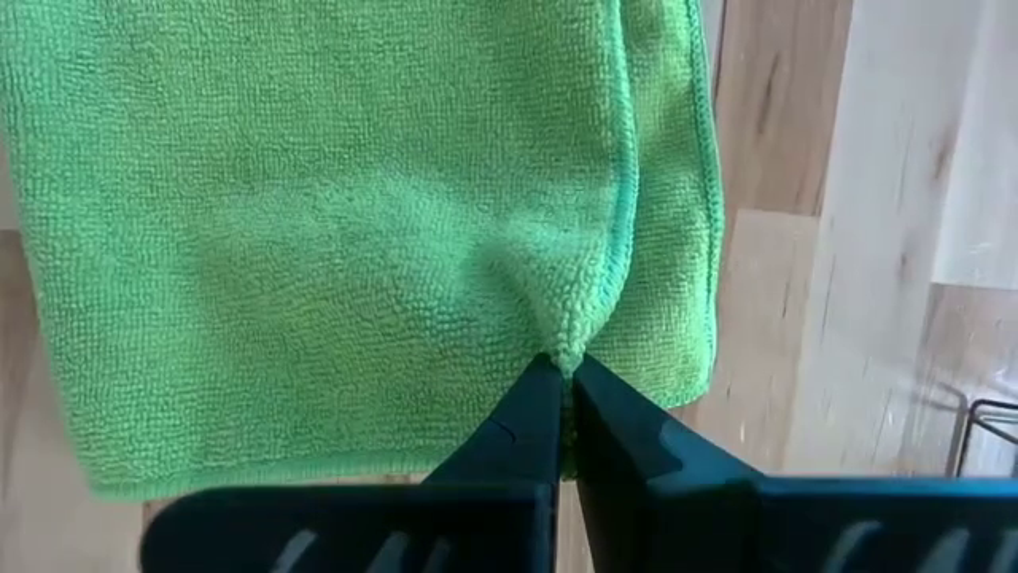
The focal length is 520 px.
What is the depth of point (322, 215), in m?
0.15
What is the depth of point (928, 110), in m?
0.17
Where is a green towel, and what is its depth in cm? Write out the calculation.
Position in the image: (369, 196)
Endpoints: (27, 249), (718, 249)
Span in the image = 718 - 27 = 691 px
True span ≈ 19.0 cm
Depth = focal length * true span / span in the image = 520 * 19.0 / 691 = 14.3 cm
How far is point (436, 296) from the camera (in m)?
0.14
